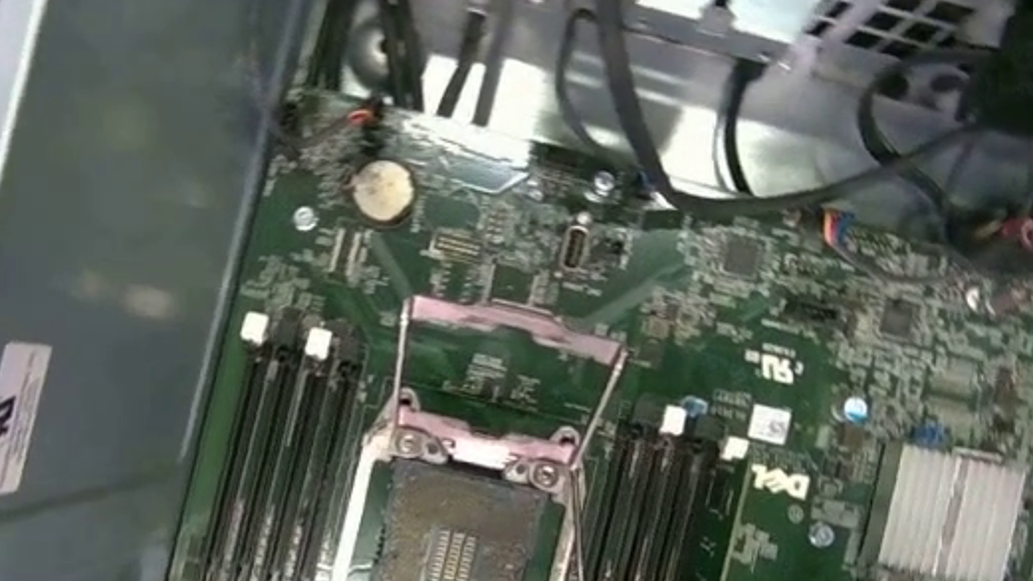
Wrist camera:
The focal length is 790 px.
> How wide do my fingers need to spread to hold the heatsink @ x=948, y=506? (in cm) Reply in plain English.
Just about 4.6 centimeters.
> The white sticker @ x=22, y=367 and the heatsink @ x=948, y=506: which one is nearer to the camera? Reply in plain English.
The white sticker, it seems.
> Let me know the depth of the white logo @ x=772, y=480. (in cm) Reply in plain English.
Its depth is about 26.9 centimeters.
